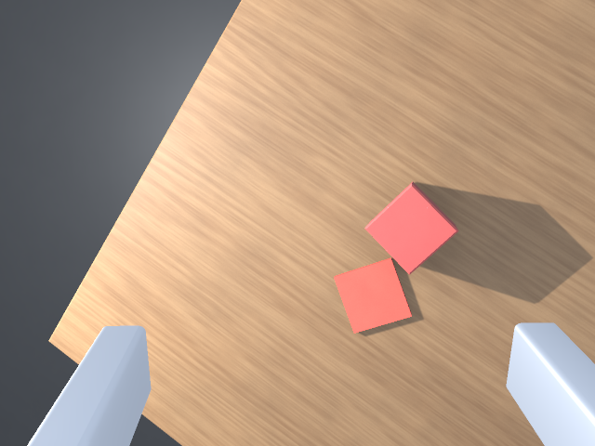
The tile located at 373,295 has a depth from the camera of 45 cm.
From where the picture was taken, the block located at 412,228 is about 40 cm away.
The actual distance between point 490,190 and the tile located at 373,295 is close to 13 cm.
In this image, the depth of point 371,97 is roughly 44 cm.
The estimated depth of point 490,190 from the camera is 43 cm.
